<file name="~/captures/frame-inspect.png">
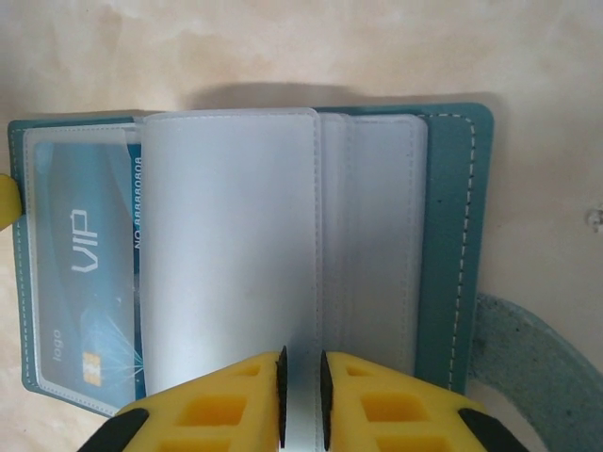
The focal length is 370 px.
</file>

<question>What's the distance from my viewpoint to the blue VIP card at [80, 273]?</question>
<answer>Its depth is about 0.123 m.</answer>
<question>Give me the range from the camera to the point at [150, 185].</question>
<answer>Its depth is about 0.101 m.</answer>
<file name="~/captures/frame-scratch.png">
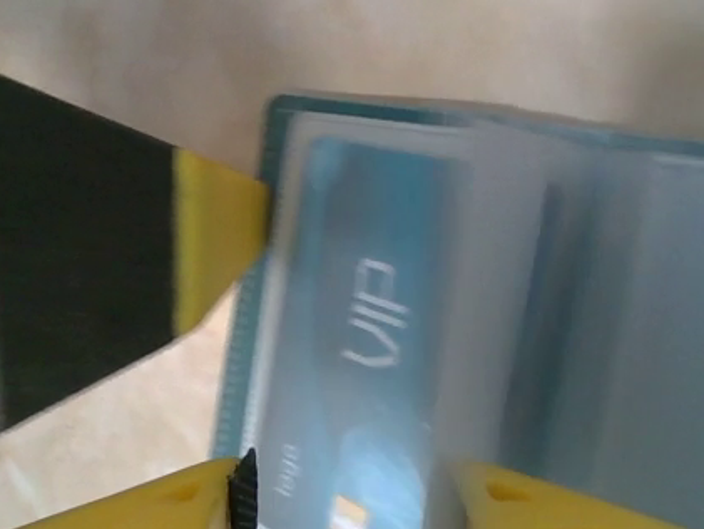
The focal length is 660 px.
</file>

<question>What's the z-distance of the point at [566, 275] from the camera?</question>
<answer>It's about 0.107 m away.</answer>
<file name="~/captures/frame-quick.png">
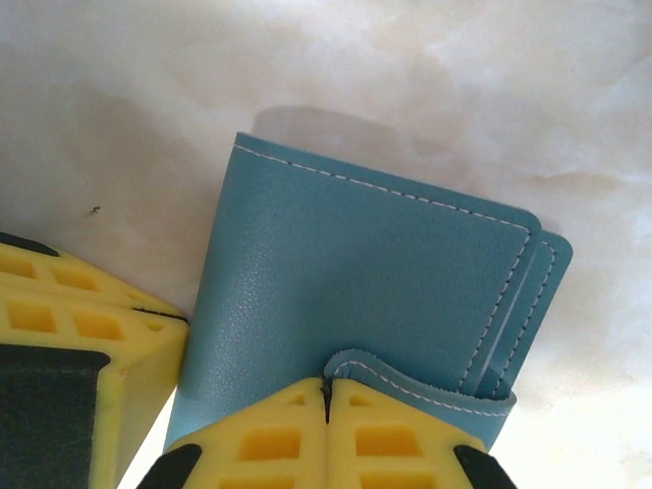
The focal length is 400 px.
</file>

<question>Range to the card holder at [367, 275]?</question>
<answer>Roughly 0.090 m from the viewpoint.</answer>
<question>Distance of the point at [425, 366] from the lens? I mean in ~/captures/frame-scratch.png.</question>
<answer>The depth is 0.118 m.</answer>
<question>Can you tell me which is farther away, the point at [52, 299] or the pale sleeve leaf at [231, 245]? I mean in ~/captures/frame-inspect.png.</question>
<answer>It's the point at [52, 299].</answer>
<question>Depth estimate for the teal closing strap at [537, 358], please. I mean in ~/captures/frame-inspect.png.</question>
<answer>Close to 0.083 m.</answer>
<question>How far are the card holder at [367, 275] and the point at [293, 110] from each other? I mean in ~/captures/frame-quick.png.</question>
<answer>It's about 0.042 m.</answer>
